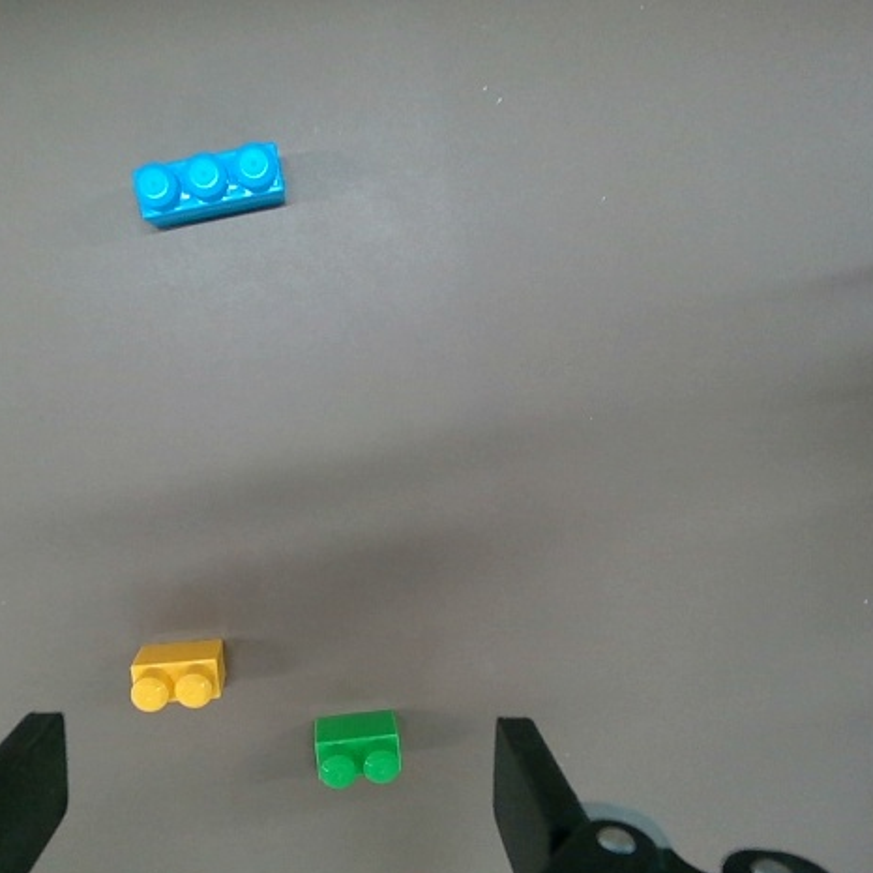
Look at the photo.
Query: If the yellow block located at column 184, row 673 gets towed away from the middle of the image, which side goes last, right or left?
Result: right
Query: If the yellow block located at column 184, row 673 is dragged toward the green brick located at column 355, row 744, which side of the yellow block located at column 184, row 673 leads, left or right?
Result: right
